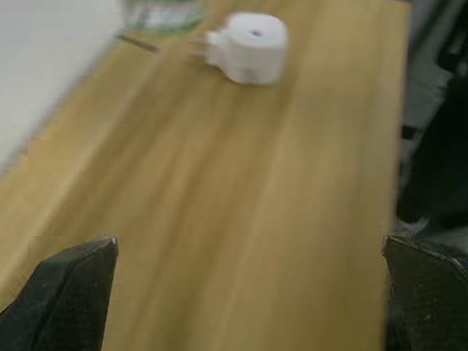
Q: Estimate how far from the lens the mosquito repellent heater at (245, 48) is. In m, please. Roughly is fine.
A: 0.35 metres
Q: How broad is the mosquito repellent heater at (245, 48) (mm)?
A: 77 millimetres
